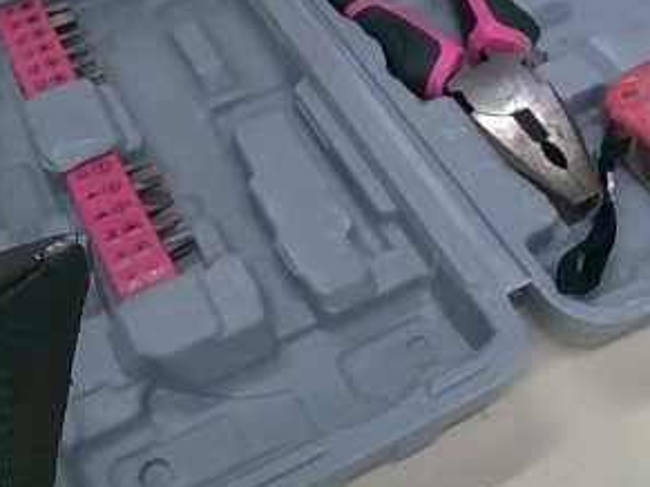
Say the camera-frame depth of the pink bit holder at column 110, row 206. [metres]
0.240 m
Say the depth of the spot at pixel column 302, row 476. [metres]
0.202 m
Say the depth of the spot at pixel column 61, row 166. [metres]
0.246 m
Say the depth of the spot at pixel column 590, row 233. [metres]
0.240 m
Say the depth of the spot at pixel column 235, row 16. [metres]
0.296 m
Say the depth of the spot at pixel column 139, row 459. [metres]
0.216 m
